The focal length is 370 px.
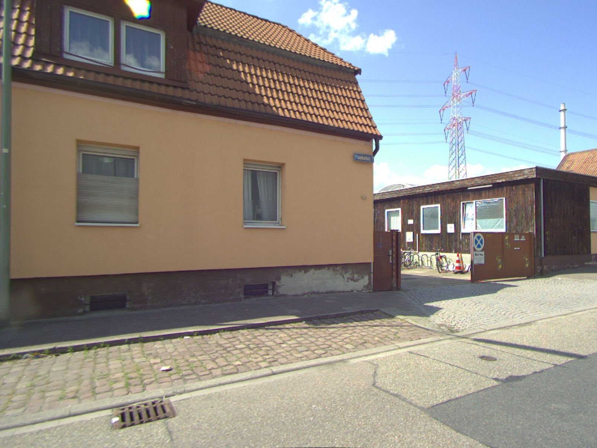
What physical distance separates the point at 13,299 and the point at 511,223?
52.1ft

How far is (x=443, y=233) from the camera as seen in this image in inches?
701

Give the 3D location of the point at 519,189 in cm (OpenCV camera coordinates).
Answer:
(896, -134, 1435)

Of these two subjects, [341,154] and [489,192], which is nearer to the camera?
[341,154]

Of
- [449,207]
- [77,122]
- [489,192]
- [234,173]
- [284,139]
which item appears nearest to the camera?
[77,122]

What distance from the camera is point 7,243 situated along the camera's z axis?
20.9 feet

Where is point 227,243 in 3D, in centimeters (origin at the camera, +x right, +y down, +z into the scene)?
(-152, 40, 806)

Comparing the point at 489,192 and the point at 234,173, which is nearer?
the point at 234,173

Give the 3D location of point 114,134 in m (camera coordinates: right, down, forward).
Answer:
(-3.41, -1.59, 7.11)

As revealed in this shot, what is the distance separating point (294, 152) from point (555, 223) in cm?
1238

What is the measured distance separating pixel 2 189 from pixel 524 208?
1587cm

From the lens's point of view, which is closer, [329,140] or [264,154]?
[264,154]

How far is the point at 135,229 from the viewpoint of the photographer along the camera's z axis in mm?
7235

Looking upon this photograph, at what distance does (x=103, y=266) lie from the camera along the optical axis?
698cm

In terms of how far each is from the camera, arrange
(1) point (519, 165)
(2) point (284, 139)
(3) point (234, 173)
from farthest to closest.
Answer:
(1) point (519, 165) > (2) point (284, 139) > (3) point (234, 173)

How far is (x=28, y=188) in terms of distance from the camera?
653 cm

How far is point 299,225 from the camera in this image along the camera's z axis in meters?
8.88

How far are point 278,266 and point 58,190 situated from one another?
444 cm

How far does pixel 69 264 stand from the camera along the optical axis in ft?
22.2

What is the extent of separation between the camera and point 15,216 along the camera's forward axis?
21.2 feet

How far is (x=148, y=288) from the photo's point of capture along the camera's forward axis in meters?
7.37

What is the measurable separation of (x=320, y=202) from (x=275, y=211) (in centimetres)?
114

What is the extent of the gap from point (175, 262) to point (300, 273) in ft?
9.48
